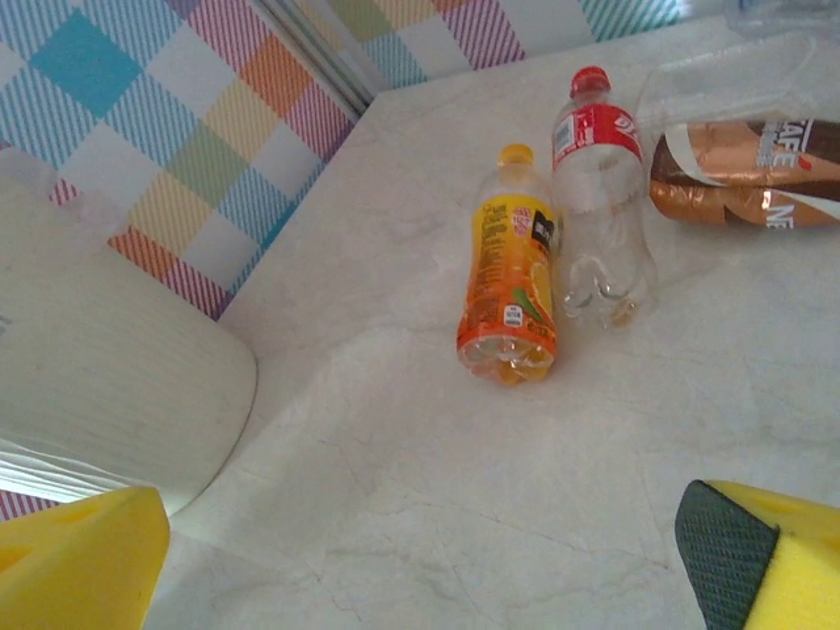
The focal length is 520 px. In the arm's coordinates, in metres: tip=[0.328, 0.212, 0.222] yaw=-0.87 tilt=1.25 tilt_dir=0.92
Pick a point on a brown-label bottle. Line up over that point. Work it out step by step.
Brown-label bottle: pixel (748, 172)
Where the gripper would land: below the image
Error right in the image ≈ 0.112 m
Error up in the image ≈ 0.205 m
Image right, in the arm's axes = (cos(yaw), sin(yaw)) = (cos(-0.87), sin(-0.87)) = (0.645, -0.764)
Image up, in the arm's axes = (-sin(yaw), cos(yaw)) = (0.764, 0.645)
Move = error right * image right + error up * image up = 0.112 * (0.645, -0.764) + 0.205 * (0.764, 0.645) = (0.229, 0.047) m
Goal = tip + move = (0.328, 0.212) + (0.229, 0.047) = (0.557, 0.259) m
Distance to move = sqrt(0.229^2 + 0.047^2) = 0.234 m
Lined up to begin with (within 0.02 m)? 0.234 >= 0.02, so no
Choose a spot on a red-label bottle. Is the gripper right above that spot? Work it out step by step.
Red-label bottle: pixel (597, 197)
Where the gripper would land: below the image
Error right in the image ≈ 0.037 m
Error up in the image ≈ 0.244 m
Image right, in the arm's axes = (cos(yaw), sin(yaw)) = (cos(-0.87), sin(-0.87)) = (0.645, -0.764)
Image up, in the arm's axes = (-sin(yaw), cos(yaw)) = (0.764, 0.645)
Move = error right * image right + error up * image up = 0.037 * (0.645, -0.764) + 0.244 * (0.764, 0.645) = (0.210, 0.129) m
Goal = tip + move = (0.328, 0.212) + (0.210, 0.129) = (0.538, 0.341) m
Distance to move = sqrt(0.210^2 + 0.129^2) = 0.246 m
Lined up (within 0.02 m)? 0.246 >= 0.02, so no
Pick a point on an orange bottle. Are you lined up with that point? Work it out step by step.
Orange bottle: pixel (511, 281)
Where the gripper would land: below the image
Error right in the image ≈ -0.029 m
Error up in the image ≈ 0.203 m
Image right, in the arm's axes = (cos(yaw), sin(yaw)) = (cos(-0.87), sin(-0.87)) = (0.645, -0.764)
Image up, in the arm's axes = (-sin(yaw), cos(yaw)) = (0.764, 0.645)
Move = error right * image right + error up * image up = -0.029 * (0.645, -0.764) + 0.203 * (0.764, 0.645) = (0.136, 0.153) m
Goal = tip + move = (0.328, 0.212) + (0.136, 0.153) = (0.464, 0.365) m
Distance to move = sqrt(0.136^2 + 0.153^2) = 0.205 m
Lined up (within 0.02 m)? 0.205 >= 0.02, so no
